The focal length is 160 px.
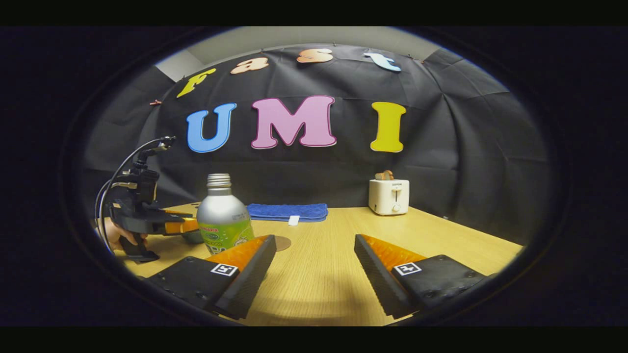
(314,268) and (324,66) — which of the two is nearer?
(314,268)

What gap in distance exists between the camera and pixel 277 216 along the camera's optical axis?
1.727 ft

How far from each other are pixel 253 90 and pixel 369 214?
80.2 centimetres

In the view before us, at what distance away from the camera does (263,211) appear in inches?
22.87

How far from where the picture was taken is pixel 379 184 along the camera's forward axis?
50.1cm

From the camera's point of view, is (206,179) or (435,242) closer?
(435,242)

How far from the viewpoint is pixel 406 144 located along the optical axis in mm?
586

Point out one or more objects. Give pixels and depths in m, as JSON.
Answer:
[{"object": "bottle", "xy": [223, 220], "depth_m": 0.126}]

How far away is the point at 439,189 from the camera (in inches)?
22.38

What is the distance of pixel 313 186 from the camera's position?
26.52 inches

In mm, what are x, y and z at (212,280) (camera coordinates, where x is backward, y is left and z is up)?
(-54, 56, -62)

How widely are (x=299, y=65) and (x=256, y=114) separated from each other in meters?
0.35

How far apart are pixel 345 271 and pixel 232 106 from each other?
809 millimetres

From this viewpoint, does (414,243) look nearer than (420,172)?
Yes

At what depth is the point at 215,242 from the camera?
0.12 meters

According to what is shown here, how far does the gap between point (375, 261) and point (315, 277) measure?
0.517ft

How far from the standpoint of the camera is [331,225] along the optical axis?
17.97 inches

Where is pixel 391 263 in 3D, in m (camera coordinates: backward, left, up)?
(-0.085, -0.054, -0.066)
